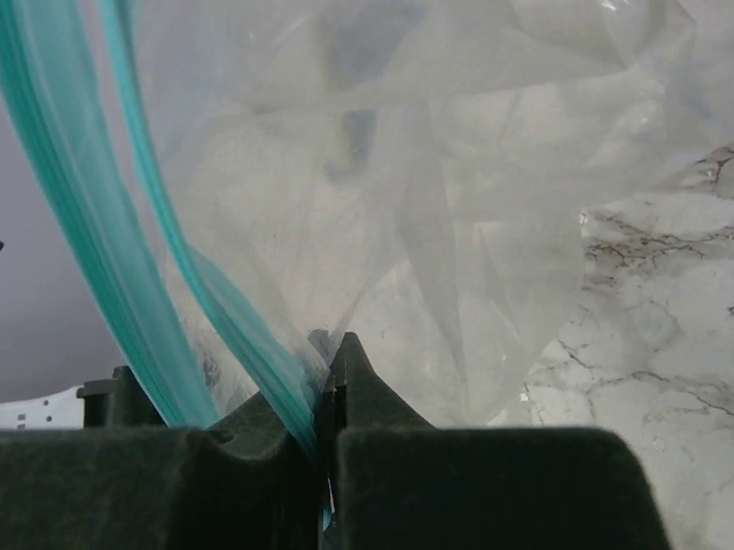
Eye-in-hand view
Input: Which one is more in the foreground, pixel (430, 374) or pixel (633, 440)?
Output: Pixel (633, 440).
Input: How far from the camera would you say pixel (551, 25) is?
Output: 31.4 cm.
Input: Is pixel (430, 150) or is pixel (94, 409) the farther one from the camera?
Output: Pixel (94, 409).
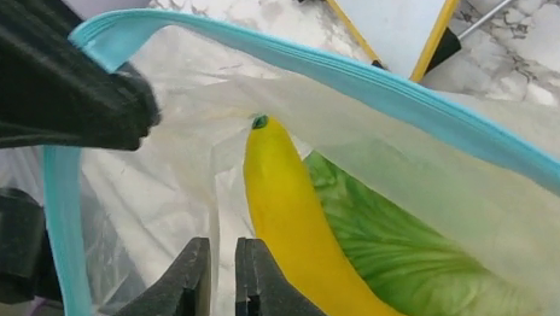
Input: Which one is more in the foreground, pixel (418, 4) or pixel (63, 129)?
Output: Pixel (63, 129).
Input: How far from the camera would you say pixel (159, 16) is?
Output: 12.0 cm.
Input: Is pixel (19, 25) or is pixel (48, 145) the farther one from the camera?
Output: Pixel (48, 145).
